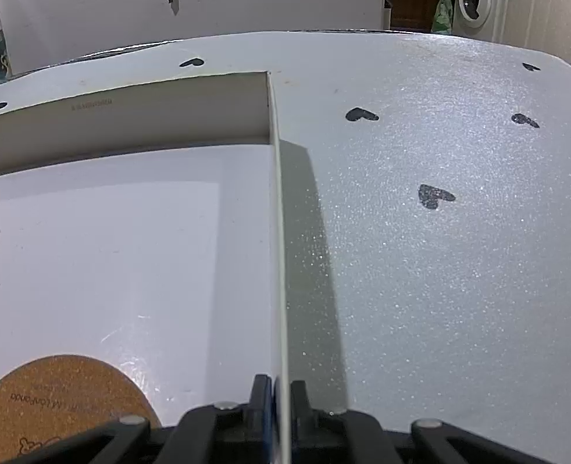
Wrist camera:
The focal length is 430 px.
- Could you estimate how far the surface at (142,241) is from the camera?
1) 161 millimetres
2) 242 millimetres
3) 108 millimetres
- 2
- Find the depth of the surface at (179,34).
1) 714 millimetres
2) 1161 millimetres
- 2
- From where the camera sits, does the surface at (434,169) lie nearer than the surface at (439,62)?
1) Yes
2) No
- 1
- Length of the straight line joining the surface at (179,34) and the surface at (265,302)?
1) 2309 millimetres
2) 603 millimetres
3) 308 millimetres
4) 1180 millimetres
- 4
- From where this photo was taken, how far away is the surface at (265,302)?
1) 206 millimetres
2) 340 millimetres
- 1
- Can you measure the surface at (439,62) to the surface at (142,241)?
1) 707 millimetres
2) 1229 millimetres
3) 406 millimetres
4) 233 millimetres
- 3
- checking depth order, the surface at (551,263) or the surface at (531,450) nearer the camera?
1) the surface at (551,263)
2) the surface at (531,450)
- 2
